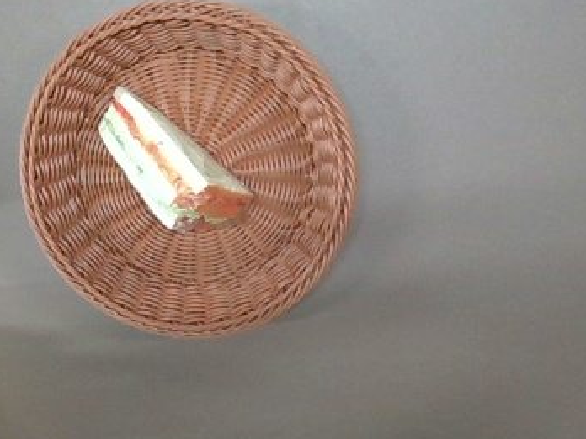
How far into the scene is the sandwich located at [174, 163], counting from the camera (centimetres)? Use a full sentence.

Measured from the camera, the sandwich located at [174, 163] is 51.1 centimetres away.

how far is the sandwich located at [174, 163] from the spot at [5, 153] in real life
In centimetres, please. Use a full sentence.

The Euclidean distance from the spot at [5, 153] to the sandwich located at [174, 163] measures 20.7 centimetres.

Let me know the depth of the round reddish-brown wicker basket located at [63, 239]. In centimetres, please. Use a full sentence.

The distance between the lens and the round reddish-brown wicker basket located at [63, 239] is 59.2 centimetres.

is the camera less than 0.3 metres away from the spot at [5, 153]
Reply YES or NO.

NO

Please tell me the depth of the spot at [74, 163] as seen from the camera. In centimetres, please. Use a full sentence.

The spot at [74, 163] lies at roughly 60.3 centimetres from the camera.

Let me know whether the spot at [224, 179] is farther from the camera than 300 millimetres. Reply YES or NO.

YES

